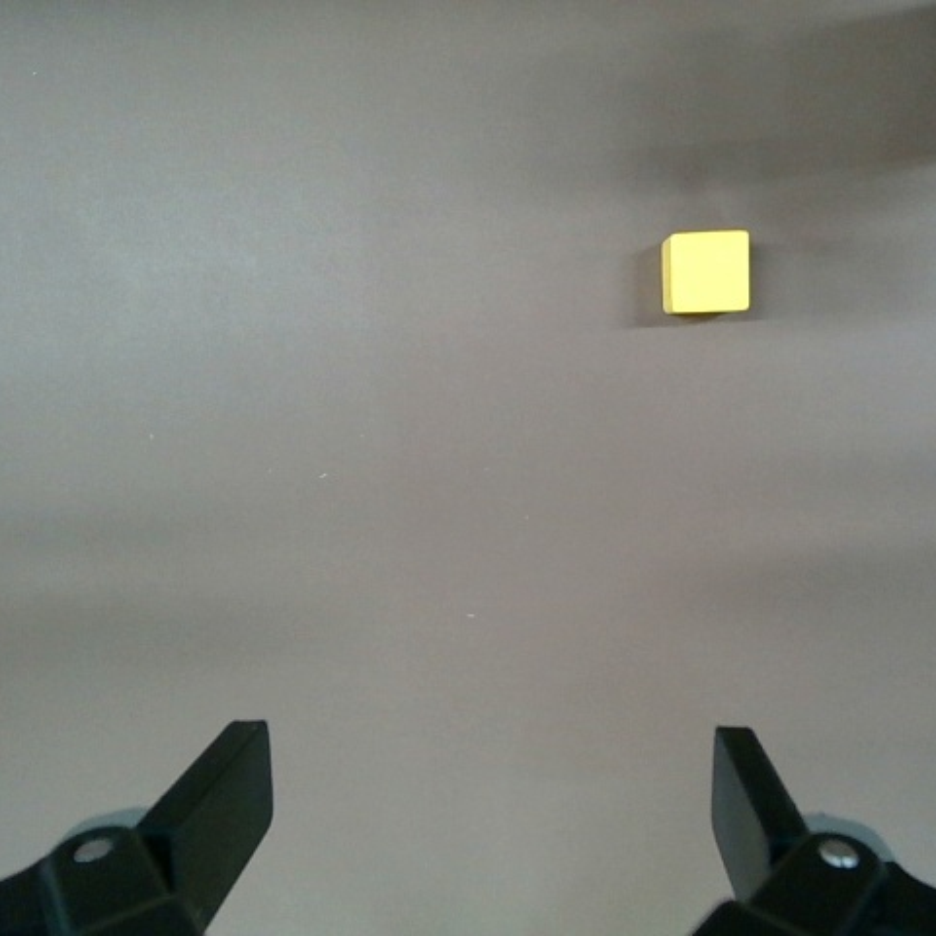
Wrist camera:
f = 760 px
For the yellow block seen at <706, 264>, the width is 54 millimetres.
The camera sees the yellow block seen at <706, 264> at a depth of 472 millimetres.
